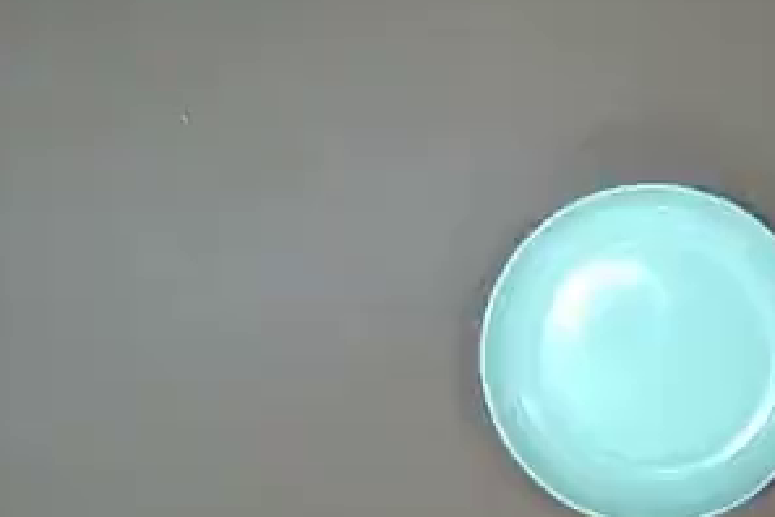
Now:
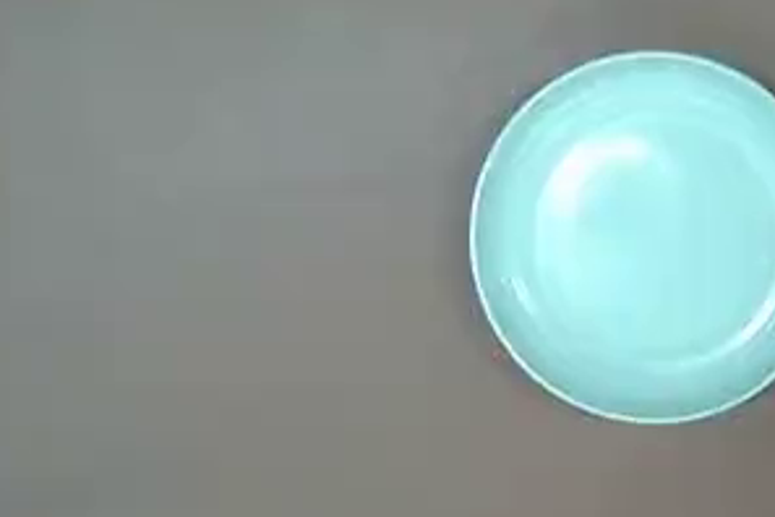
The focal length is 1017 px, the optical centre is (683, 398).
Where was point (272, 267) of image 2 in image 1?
[300, 398]
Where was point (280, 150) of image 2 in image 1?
[306, 291]
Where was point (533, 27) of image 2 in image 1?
[533, 169]
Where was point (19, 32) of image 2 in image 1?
[71, 199]
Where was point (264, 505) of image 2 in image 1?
out of view
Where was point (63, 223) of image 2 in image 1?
[108, 368]
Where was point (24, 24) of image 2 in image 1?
[75, 192]
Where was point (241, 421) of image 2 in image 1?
out of view
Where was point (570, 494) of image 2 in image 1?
out of view
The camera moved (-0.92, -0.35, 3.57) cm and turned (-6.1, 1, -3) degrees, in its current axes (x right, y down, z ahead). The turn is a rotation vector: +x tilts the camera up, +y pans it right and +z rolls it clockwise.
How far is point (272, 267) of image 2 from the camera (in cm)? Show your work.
Match in image 1: (300, 398)
Lens distortion: small
With the camera's turn undone = (300, 398) rotated by (6.1, -1, 3) degrees = (280, 268)
Shift in x = 280 - 272 = 8 px, too small to triangulate
Estimated depth ≈ 57.4 cm
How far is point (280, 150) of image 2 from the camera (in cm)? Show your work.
Match in image 1: (306, 291)
Lens distortion: small
With the camera's turn undone = (306, 291) rotated by (6.1, -1, 3) degrees = (288, 158)
Shift in x = 288 - 280 = 8 px, too small to triangulate
Estimated depth ≈ 56.0 cm
